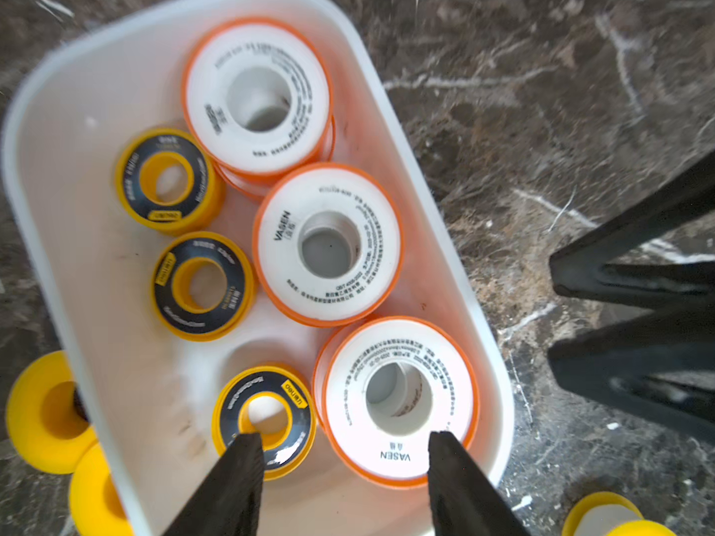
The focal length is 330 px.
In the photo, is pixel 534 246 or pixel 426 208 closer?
pixel 426 208

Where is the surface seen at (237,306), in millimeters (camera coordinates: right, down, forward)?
(-66, 19, 181)

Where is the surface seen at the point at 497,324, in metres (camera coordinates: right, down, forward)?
(0.088, 0.034, 0.218)

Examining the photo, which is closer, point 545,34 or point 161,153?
point 161,153

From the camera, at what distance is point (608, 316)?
0.742 ft

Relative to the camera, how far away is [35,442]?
16.5 cm

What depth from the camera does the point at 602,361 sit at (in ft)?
0.306

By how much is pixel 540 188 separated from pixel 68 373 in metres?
0.295

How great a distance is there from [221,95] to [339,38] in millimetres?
61

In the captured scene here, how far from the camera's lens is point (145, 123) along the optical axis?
182 millimetres

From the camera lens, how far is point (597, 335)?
0.094m

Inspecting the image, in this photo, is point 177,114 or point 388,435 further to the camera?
point 177,114

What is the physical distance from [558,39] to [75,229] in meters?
0.313

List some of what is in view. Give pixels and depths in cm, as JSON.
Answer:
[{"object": "orange-rimmed spool", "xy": [399, 400], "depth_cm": 18.4}, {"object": "black-ringed spool", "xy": [265, 414], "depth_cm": 18.8}, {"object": "box", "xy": [76, 115], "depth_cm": 15.4}]

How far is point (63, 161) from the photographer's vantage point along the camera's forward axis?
0.504 feet

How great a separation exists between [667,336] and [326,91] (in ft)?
0.500

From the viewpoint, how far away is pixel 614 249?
0.114m

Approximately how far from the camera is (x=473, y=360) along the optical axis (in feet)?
0.523
